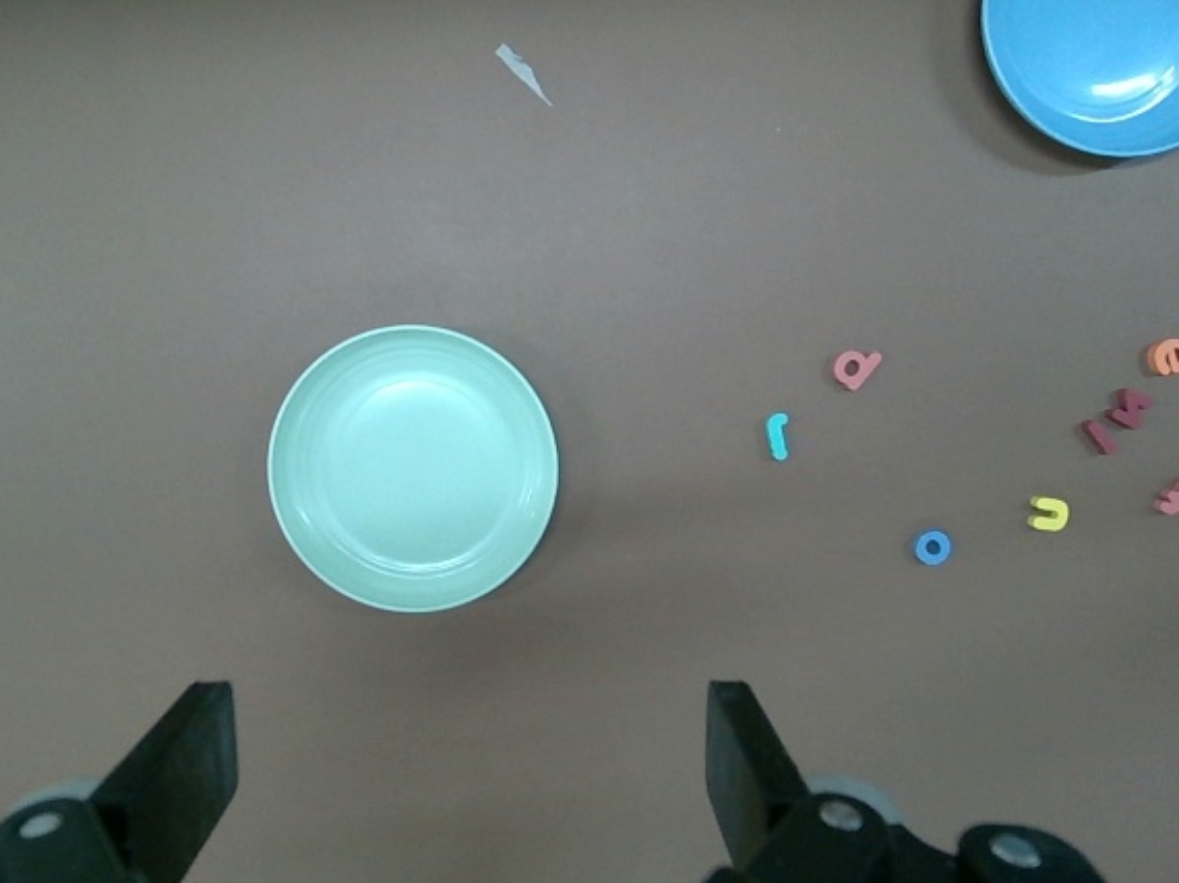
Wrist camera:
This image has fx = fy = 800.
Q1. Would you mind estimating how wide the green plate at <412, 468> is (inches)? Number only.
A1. 7.8

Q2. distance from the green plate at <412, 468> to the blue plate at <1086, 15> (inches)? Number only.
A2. 22.5

